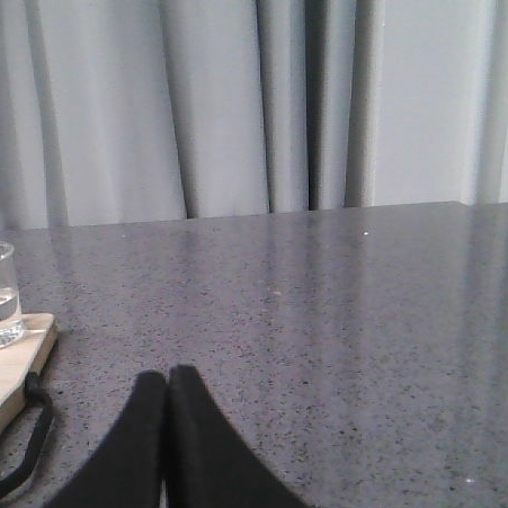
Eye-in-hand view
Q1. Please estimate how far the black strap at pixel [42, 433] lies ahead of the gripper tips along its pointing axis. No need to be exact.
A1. Approx. 5 inches

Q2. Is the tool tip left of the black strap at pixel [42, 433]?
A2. No

